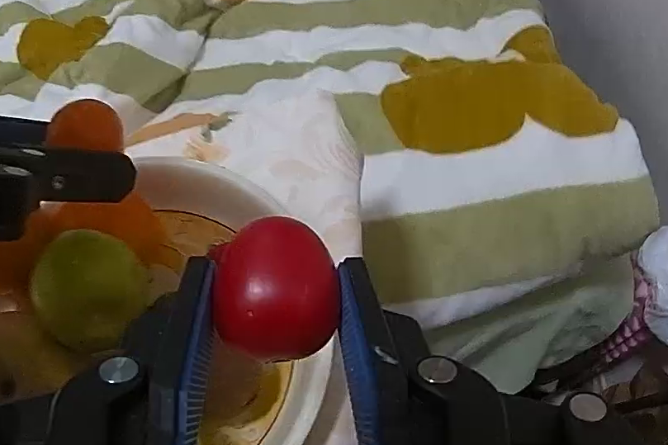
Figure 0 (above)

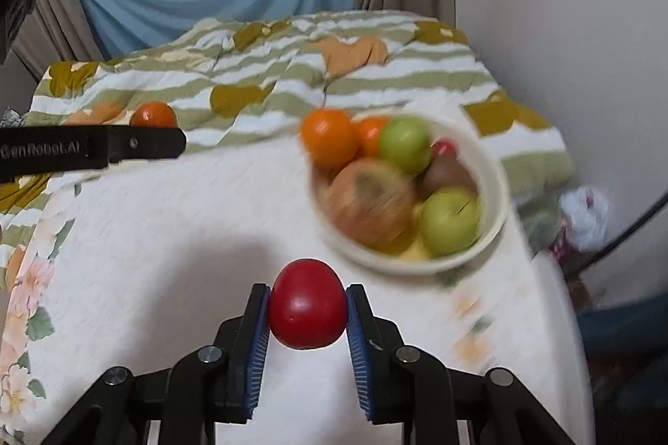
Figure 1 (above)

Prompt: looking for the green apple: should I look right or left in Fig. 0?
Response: Left

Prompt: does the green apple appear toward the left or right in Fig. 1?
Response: Right

